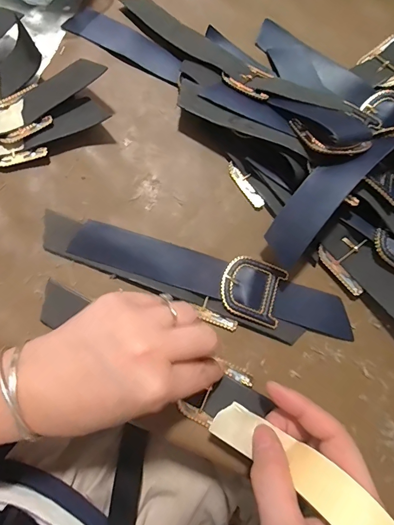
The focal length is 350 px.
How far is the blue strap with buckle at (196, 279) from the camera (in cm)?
28.4
